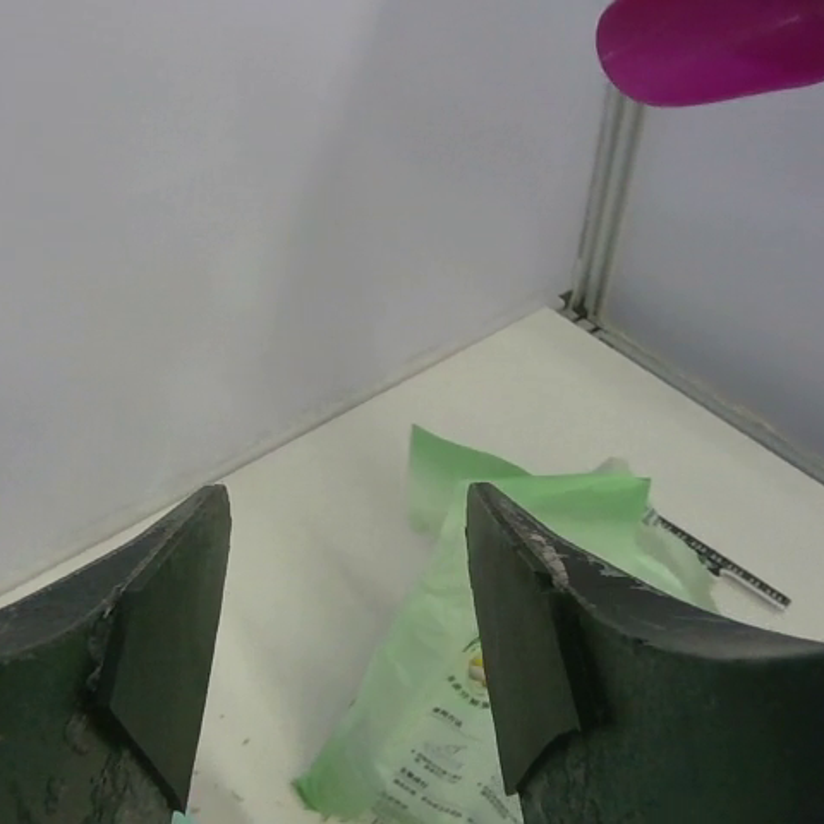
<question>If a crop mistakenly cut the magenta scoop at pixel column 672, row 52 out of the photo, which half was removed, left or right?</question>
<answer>Right</answer>
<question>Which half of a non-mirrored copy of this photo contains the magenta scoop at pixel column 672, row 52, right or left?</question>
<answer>Right</answer>
